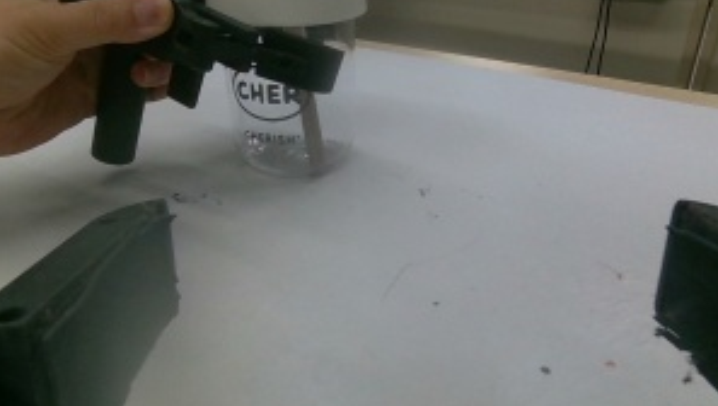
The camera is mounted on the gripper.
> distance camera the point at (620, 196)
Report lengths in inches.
10.6 inches.
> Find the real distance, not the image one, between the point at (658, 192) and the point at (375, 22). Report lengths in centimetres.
156.9 centimetres.
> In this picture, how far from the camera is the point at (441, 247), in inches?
9.4 inches.
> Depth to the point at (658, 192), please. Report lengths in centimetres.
27.1 centimetres.
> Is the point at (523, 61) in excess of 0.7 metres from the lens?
Yes.
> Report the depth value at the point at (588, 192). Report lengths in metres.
0.274 metres.
